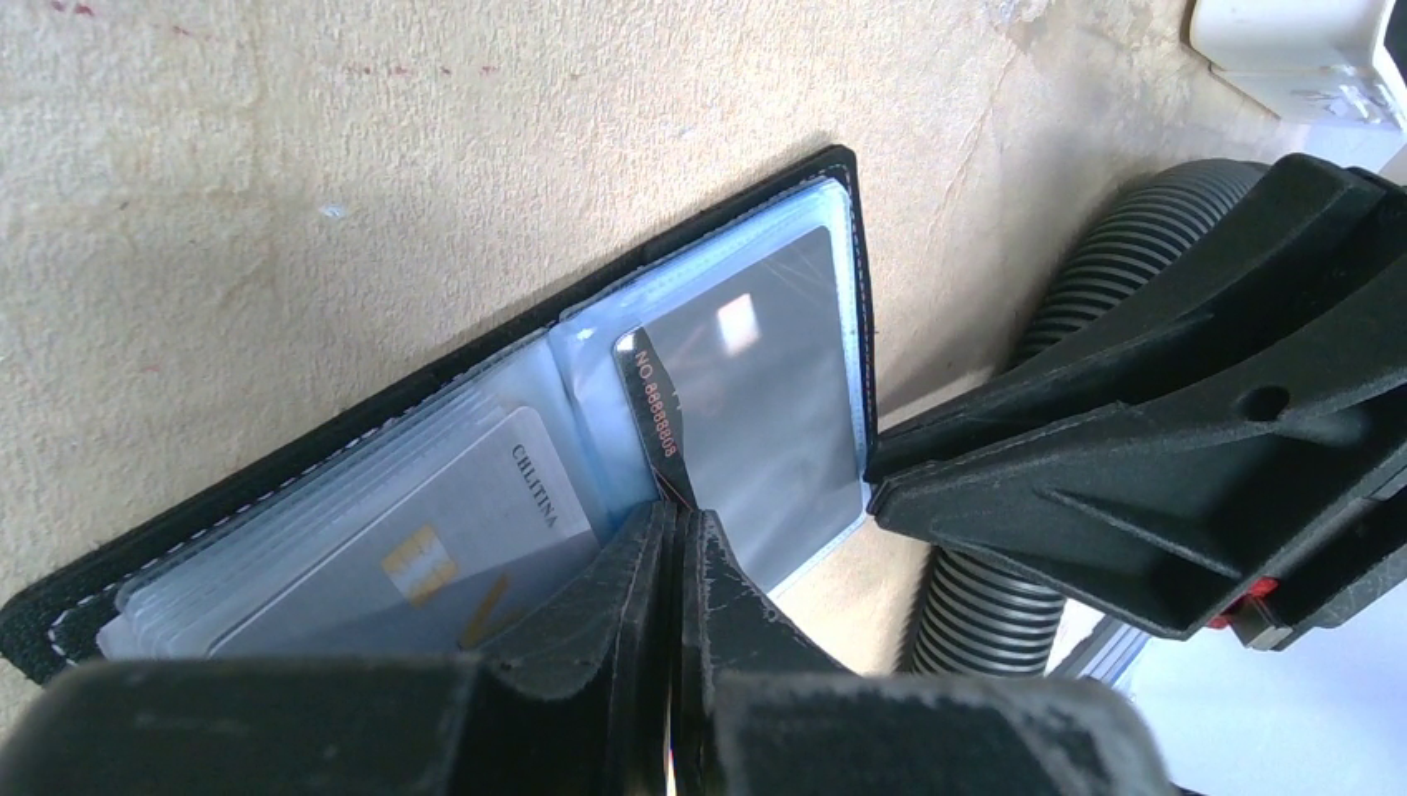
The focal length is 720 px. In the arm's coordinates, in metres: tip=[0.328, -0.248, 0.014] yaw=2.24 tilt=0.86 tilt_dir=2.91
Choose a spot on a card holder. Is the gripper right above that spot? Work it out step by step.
Card holder: at (415, 390)
Where the gripper would land: (651, 504)
Offset right in the picture ~ -0.048 m
Offset up in the picture ~ 0.038 m
Picture right, in the arm's axes = (cos(yaw), sin(yaw)) = (cos(2.24), sin(2.24)) = (-0.620, 0.784)
Picture up, in the arm's axes = (-sin(yaw), cos(yaw)) = (-0.784, -0.620)
Move = offset right * picture right + offset up * picture up = -0.048 * (-0.620, 0.784) + 0.038 * (-0.784, -0.620) = (0.000, -0.061) m
Goal = tip + move = (0.328, -0.248) + (0.000, -0.061) = (0.328, -0.309) m
Distance to move = sqrt(0.000**2 + (-0.061)**2) = 0.061 m
Lined up (within 0.02 m)? 0.061 >= 0.02, so no
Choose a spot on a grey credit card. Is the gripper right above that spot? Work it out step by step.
Grey credit card: at (772, 383)
Where the gripper would land: (651, 504)
Offset right in the picture ~ 0.026 m
Offset up in the picture ~ 0.024 m
Picture right, in the arm's axes = (cos(yaw), sin(yaw)) = (cos(2.24), sin(2.24)) = (-0.620, 0.784)
Picture up, in the arm's axes = (-sin(yaw), cos(yaw)) = (-0.784, -0.620)
Move = offset right * picture right + offset up * picture up = 0.026 * (-0.620, 0.784) + 0.024 * (-0.784, -0.620) = (-0.035, 0.006) m
Goal = tip + move = (0.328, -0.248) + (-0.035, 0.006) = (0.293, -0.242) m
Distance to move = sqrt((-0.035)**2 + 0.006**2) = 0.036 m
Lined up (within 0.02 m)? 0.036 >= 0.02, so no
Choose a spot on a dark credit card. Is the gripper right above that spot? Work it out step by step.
Dark credit card: at (657, 408)
Where the gripper would land: (651, 504)
Offset right in the picture ~ -0.005 m
Offset up in the picture ~ 0.026 m
Picture right, in the arm's axes = (cos(yaw), sin(yaw)) = (cos(2.24), sin(2.24)) = (-0.620, 0.784)
Picture up, in the arm's axes = (-sin(yaw), cos(yaw)) = (-0.784, -0.620)
Move = offset right * picture right + offset up * picture up = -0.005 * (-0.620, 0.784) + 0.026 * (-0.784, -0.620) = (-0.017, -0.020) m
Goal = tip + move = (0.328, -0.248) + (-0.017, -0.020) = (0.311, -0.268) m
Distance to move = sqrt((-0.017)**2 + (-0.020)**2) = 0.026 m
Lined up (within 0.02 m)? 0.026 >= 0.02, so no
